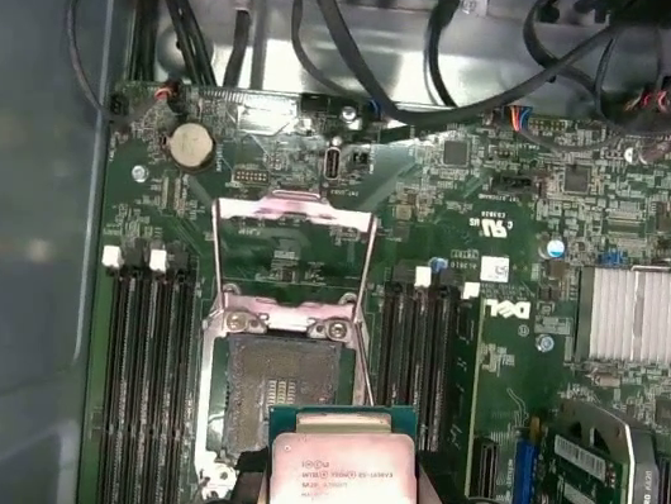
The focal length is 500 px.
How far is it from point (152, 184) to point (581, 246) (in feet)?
0.67

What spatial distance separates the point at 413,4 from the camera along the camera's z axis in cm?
26.0

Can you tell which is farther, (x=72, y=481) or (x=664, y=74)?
(x=664, y=74)

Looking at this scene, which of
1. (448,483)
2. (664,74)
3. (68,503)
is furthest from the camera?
(664,74)

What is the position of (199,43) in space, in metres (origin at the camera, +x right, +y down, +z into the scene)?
(-0.067, -0.102, 0.248)

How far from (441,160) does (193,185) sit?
0.386 ft

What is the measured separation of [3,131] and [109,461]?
0.493 ft

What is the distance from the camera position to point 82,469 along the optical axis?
0.22m

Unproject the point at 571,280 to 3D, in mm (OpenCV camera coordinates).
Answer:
(112, 14, 240)

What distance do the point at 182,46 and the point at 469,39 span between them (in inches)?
5.63

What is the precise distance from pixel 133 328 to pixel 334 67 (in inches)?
6.31

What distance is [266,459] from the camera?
137mm

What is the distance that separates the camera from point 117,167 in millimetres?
233

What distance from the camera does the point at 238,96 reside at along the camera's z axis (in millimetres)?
239

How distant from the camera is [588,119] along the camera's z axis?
246 mm

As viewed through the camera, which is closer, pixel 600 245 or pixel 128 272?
pixel 128 272

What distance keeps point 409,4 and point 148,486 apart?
0.27 meters

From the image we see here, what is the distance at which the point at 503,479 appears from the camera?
232mm

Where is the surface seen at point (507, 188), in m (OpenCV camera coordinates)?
(0.081, -0.030, 0.242)

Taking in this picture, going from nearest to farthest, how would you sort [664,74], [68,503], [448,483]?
[448,483] → [68,503] → [664,74]

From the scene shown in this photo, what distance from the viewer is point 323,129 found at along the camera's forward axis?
0.786ft

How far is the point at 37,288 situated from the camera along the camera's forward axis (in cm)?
18.5
